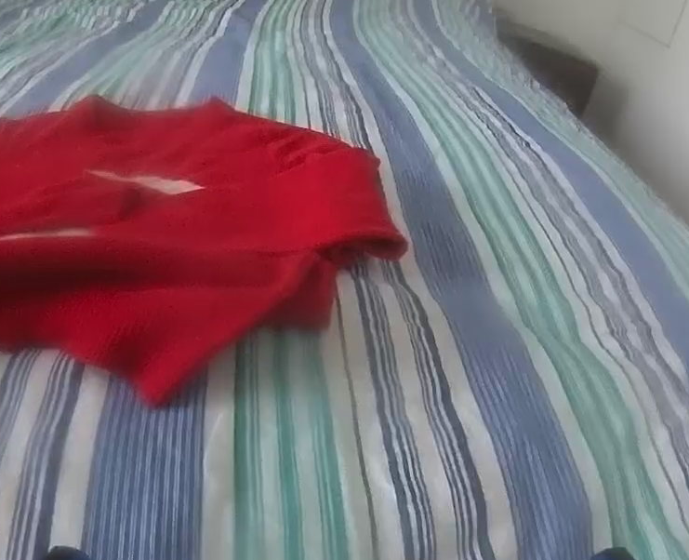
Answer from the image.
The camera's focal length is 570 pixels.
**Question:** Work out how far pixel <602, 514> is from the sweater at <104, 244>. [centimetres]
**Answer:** 31.9 cm

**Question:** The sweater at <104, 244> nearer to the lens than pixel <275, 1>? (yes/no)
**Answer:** yes

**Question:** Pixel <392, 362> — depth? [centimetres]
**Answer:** 33.2 cm

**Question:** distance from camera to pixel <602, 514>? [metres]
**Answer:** 0.269 m

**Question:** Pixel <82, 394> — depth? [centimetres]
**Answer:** 26.4 cm

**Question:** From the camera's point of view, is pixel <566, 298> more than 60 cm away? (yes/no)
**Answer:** no

